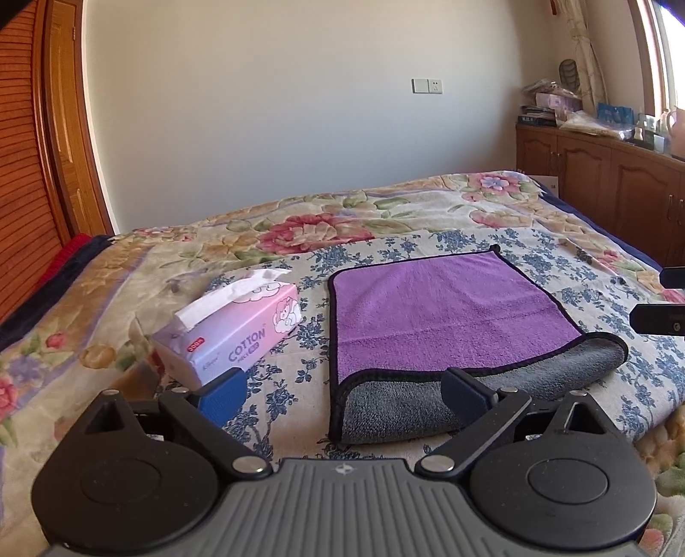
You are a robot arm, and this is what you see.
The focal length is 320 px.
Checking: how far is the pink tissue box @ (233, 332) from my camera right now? 291 mm.
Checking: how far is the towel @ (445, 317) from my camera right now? 353 mm.
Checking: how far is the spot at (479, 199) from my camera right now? 851 mm.
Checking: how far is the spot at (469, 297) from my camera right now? 383 mm.
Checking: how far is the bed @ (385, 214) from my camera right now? 808 mm.
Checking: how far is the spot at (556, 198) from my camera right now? 814 mm.
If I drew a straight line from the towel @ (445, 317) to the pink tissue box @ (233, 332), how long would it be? 230 mm.
